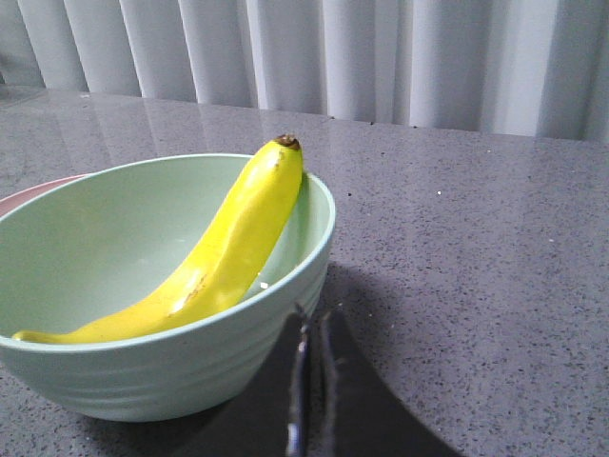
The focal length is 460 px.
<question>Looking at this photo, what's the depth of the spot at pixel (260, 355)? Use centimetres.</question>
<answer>21.2 centimetres</answer>
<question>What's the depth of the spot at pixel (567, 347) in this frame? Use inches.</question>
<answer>11.2 inches</answer>
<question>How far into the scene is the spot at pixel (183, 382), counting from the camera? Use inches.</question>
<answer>7.5 inches</answer>
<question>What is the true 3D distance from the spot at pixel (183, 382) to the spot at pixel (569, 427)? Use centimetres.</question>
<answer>19.2 centimetres</answer>
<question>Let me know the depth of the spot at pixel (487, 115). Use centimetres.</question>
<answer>63.7 centimetres</answer>
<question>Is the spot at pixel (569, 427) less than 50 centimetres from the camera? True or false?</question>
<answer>true</answer>
